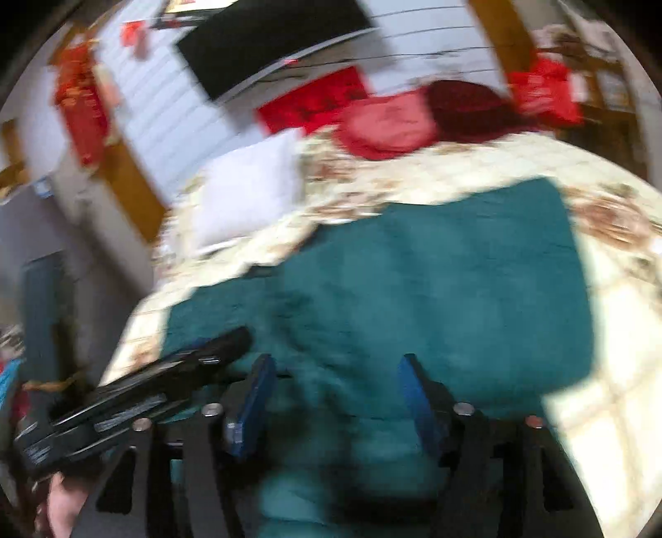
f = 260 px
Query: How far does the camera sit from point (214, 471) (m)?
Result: I'd estimate 0.050 meters.
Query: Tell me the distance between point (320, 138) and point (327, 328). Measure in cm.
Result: My estimate is 87.2 centimeters.
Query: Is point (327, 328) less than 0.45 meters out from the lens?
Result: Yep
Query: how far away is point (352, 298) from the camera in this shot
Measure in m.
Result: The camera is 0.219 meters from point (352, 298).
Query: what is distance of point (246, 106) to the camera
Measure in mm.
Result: 793 millimeters.
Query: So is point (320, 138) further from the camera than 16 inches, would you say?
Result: Yep
